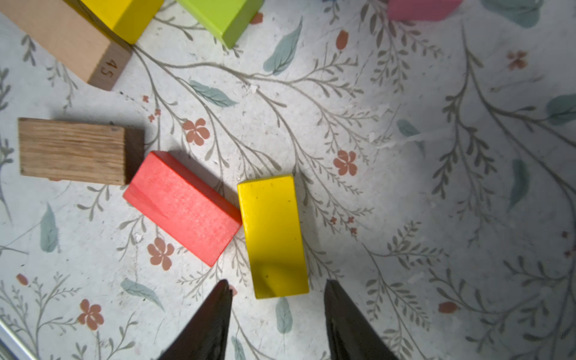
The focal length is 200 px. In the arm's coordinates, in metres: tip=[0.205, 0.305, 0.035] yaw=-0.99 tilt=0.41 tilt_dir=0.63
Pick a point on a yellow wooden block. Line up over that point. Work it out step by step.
Yellow wooden block: pixel (272, 234)
Where the gripper would land: (281, 276)
Error right in the picture ≈ -0.004 m
Error up in the picture ≈ 0.021 m
Picture right, in the arm's axes = (cos(yaw), sin(yaw)) = (cos(-0.99), sin(-0.99)) = (0.549, -0.836)
Picture up, in the arm's axes = (-sin(yaw), cos(yaw)) = (0.836, 0.549)
Move = error right × picture right + error up × picture up = -0.004 × (0.549, -0.836) + 0.021 × (0.836, 0.549) = (0.015, 0.015) m
New position = tip + move = (0.205, 0.305) + (0.015, 0.015) = (0.220, 0.320) m
Length of the move = √(0.015² + 0.015²) = 0.021 m
Lined up before the move (within 0.02 m)? 0.021 ≥ 0.02, so no
